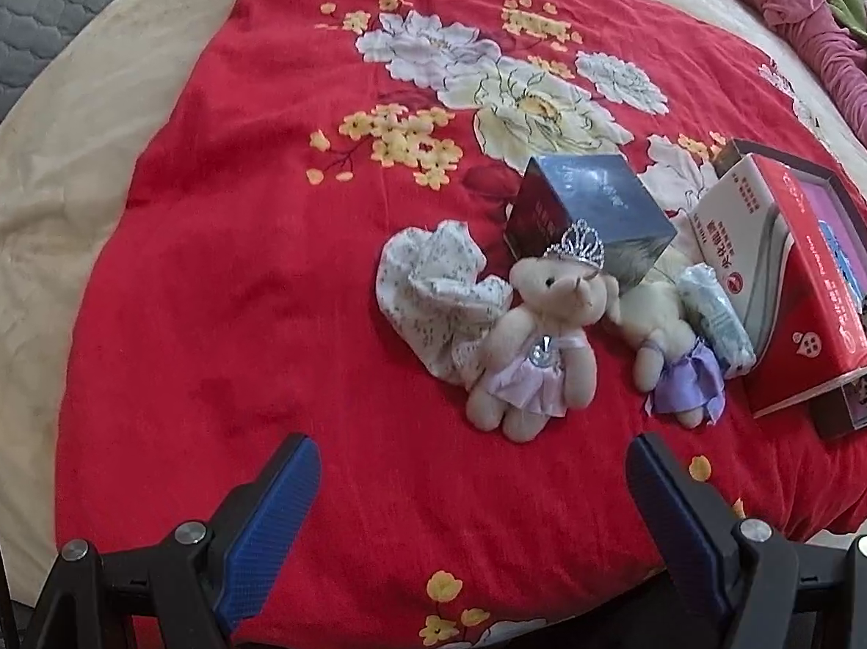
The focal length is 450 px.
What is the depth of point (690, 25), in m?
0.556
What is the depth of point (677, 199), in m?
0.353
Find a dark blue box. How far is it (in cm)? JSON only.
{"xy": [596, 218], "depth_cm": 24.8}
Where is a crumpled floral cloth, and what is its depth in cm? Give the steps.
Position in the image: (429, 287)
Edges: (399, 334), (477, 277)
Size in pixels = sqrt((477 - 399)^2 + (334 - 277)^2) = 97 px
Physical size: about 5.3 cm
Depth = focal length * physical size / size in pixels = 450 * 5.3 / 97 = 24.6 cm
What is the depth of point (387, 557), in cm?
19.8
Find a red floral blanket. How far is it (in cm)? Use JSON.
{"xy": [202, 259], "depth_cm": 23.6}
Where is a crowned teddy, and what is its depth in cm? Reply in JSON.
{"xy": [539, 338], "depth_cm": 23.3}
